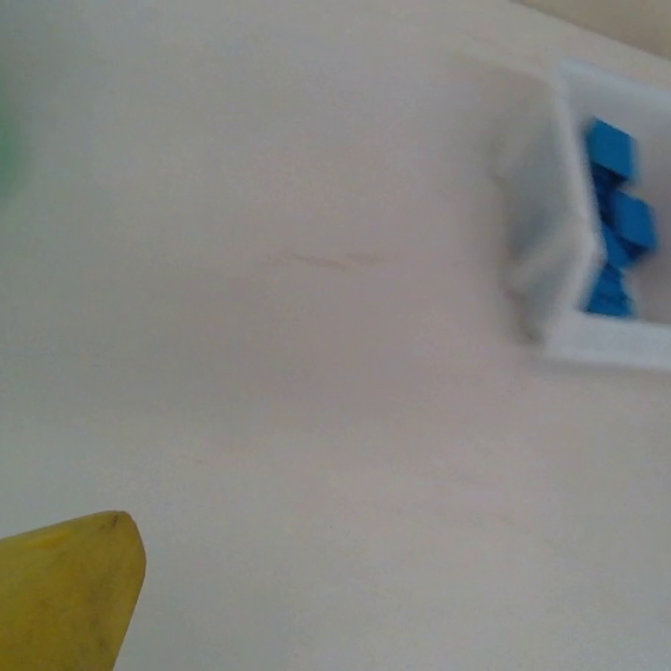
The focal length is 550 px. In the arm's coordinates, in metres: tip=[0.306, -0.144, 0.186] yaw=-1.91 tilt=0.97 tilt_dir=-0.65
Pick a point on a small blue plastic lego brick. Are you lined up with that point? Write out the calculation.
Small blue plastic lego brick: at (633, 220)
Going straight down, the gripper lands at: (259, 578)
Error right in the picture ≈ 0.219 m
Error up in the picture ≈ 0.220 m
Picture right, in the arm's axes = (cos(yaw), sin(yaw)) = (cos(-1.91), sin(-1.91)) = (-0.333, -0.943)
Picture up, in the arm's axes = (-sin(yaw), cos(yaw)) = (0.943, -0.333)
Move = error right * picture right + error up * picture up = 0.219 * (-0.333, -0.943) + 0.220 * (0.943, -0.333) = (0.135, -0.280) m
Goal = tip + move = (0.306, -0.144) + (0.135, -0.280) = (0.441, -0.424) m
Length of the move = sqrt(0.135^2 + (-0.280)^2) = 0.311 m
Lined up (within 0.02 m)? 0.311 >= 0.02, so no
